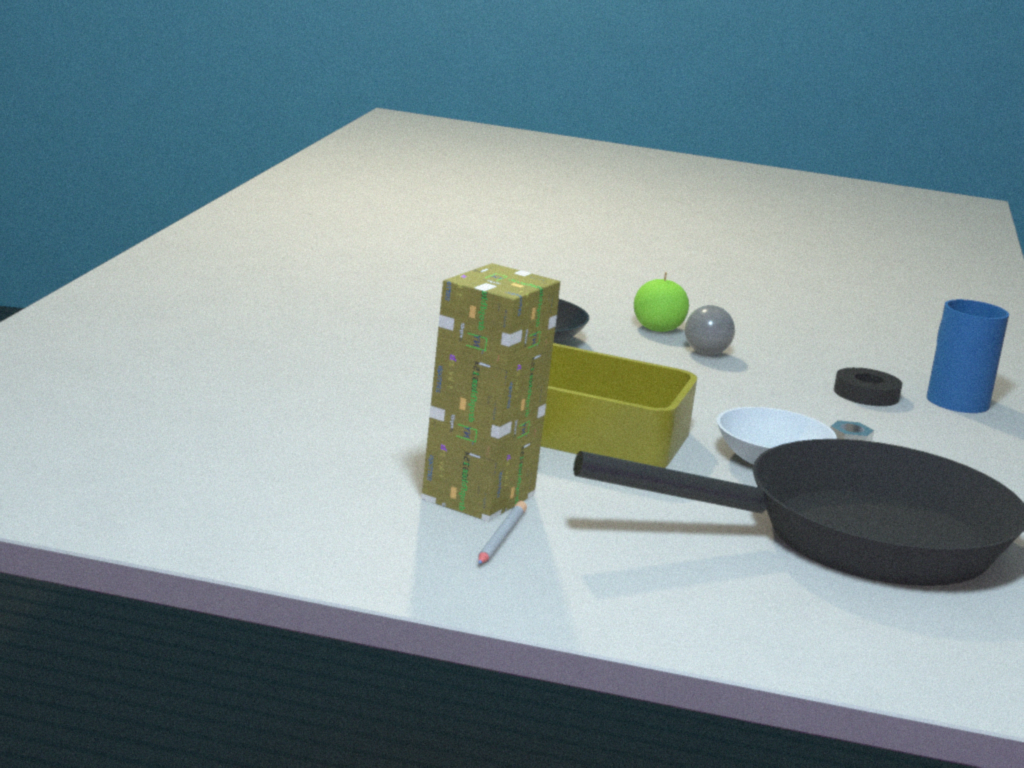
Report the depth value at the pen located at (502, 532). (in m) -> 1.44 meters
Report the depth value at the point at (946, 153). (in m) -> 4.05 meters
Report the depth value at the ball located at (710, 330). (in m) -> 1.95 meters
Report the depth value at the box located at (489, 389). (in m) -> 1.45 meters
